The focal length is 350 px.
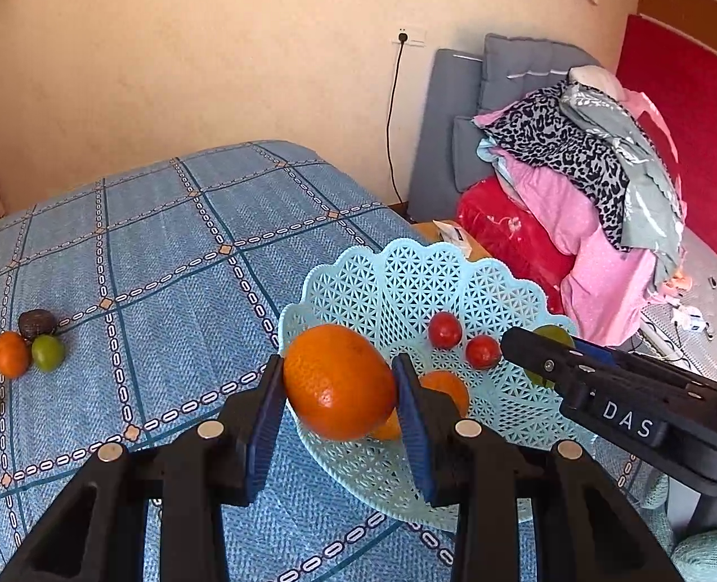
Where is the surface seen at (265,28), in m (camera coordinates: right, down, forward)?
(-0.285, -0.830, 0.837)

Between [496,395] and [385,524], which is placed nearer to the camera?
[385,524]

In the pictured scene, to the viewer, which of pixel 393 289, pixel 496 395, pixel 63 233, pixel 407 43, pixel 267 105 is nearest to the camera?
pixel 496 395

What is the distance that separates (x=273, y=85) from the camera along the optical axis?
992mm

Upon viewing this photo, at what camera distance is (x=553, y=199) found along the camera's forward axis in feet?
3.58

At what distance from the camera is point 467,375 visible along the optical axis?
0.25m

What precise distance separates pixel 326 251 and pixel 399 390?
9.38 inches

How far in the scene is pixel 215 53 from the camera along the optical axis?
2.664 feet

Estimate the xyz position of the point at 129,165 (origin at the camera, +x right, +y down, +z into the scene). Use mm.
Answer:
(-736, -402, 885)

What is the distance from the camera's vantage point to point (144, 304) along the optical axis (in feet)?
0.85

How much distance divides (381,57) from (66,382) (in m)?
1.38

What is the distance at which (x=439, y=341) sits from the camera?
0.837ft

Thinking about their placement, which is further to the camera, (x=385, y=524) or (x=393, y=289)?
(x=393, y=289)

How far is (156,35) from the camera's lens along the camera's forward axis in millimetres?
667

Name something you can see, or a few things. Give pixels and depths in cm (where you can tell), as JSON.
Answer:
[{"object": "dark fruit", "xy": [37, 323]}, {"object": "pale blue lattice basket", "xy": [399, 287], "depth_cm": 27.6}, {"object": "blue checked bedspread", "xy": [146, 253], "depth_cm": 29.9}]

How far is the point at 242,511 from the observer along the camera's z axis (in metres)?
0.17

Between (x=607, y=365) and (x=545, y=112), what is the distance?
58.34 inches

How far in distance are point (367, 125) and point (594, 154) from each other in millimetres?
900
